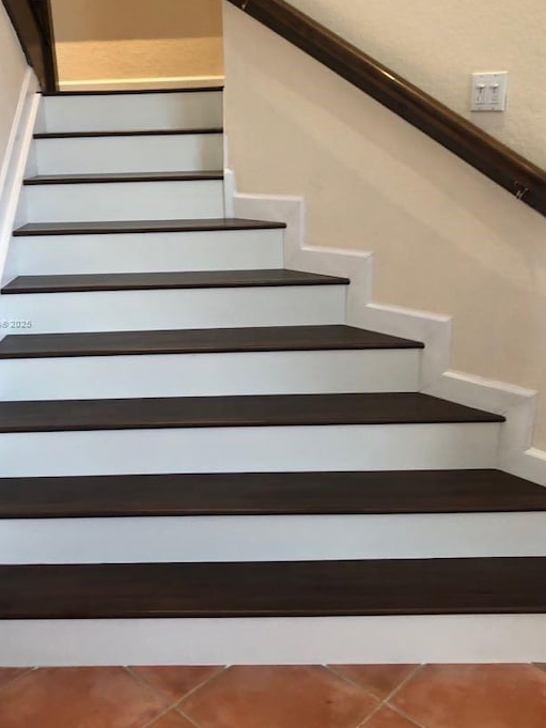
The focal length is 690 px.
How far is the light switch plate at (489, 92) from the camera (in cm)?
172.6
